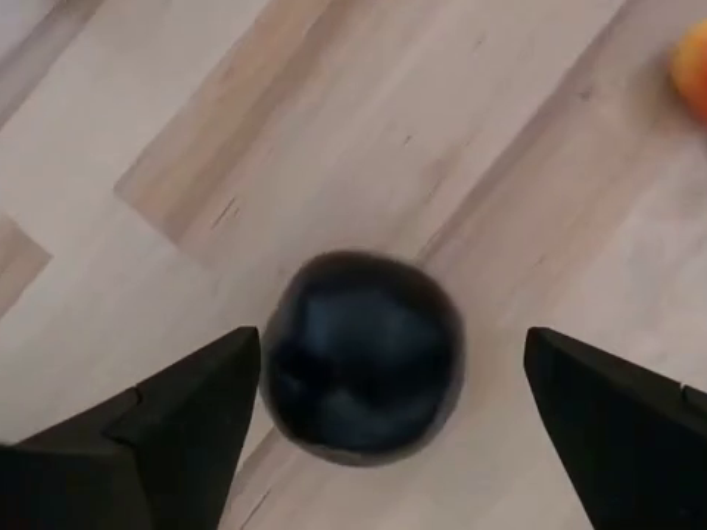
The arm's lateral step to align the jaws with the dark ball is 0.3 inches to the left.
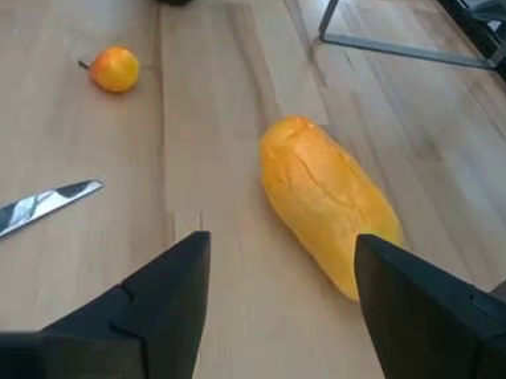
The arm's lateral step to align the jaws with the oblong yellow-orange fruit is 1.3 inches to the right.
